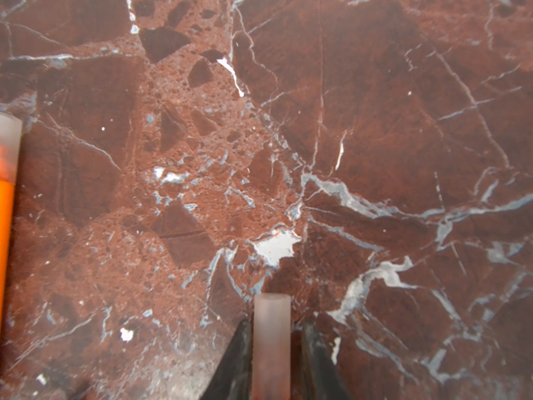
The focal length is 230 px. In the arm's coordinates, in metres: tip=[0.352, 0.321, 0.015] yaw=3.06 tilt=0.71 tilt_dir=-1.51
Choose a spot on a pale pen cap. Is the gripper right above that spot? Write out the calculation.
Pale pen cap: pixel (271, 339)
Where the gripper would land: (270, 330)
Offset right in the picture ≈ 0.001 m
Offset up in the picture ≈ -0.001 m
Picture right, in the arm's axes = (cos(yaw), sin(yaw)) = (cos(3.06), sin(3.06)) = (-0.997, 0.082)
Picture up, in the arm's axes = (-sin(yaw), cos(yaw)) = (-0.082, -0.997)
Move = offset right × picture right + offset up × picture up = 0.001 × (-0.997, 0.082) + (-0.001) × (-0.082, -0.997) = (-0.001, 0.001) m
New position = tip + move = (0.352, 0.321) + (-0.001, 0.001) = (0.351, 0.322) m
Distance to move = √((-0.001)² + 0.001²) = 0.001 m
Lined up (within 0.02 m)? 0.001 < 0.02, so yes
